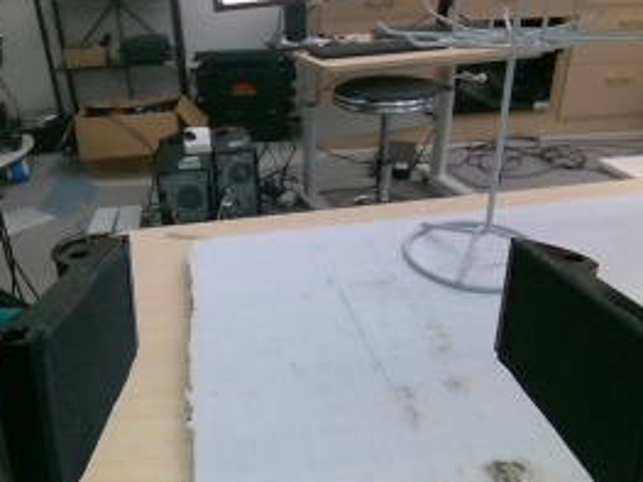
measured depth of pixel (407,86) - 162.4 centimeters
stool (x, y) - (387,99)
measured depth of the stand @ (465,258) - 51.7 centimeters
